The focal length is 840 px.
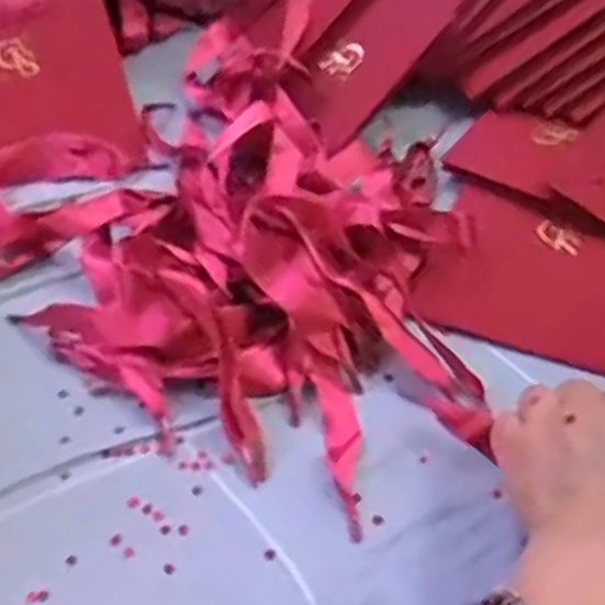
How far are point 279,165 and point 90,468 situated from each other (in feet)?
0.697

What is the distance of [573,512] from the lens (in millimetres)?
318

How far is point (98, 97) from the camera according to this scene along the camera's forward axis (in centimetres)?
61.3

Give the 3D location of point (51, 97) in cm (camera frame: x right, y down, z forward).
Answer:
(-17.7, -14.5, 61.0)

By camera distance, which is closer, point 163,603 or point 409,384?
point 163,603

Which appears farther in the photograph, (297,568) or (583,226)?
(583,226)

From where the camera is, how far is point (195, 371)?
460 millimetres

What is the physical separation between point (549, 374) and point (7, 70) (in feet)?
1.403

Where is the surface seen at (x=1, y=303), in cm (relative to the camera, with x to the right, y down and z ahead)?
(-18.0, 0.1, 51.7)

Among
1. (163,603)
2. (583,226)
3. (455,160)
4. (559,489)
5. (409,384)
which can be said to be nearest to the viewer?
(559,489)

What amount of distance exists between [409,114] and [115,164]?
210mm

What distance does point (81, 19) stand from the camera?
0.616 metres

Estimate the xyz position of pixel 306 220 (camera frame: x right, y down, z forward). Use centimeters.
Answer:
(0.3, -4.7, 48.2)

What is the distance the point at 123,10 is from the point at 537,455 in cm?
48.7

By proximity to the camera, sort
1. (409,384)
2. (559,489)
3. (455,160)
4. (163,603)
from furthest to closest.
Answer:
1. (455,160)
2. (409,384)
3. (163,603)
4. (559,489)

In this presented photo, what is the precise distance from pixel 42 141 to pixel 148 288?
0.182 m

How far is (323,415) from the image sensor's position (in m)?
0.447

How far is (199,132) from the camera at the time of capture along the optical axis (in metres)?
0.605

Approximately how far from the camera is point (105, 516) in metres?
0.425

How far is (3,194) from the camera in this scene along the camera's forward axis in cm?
57.6

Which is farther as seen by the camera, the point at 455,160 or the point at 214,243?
the point at 455,160

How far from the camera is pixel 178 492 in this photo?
1.406ft
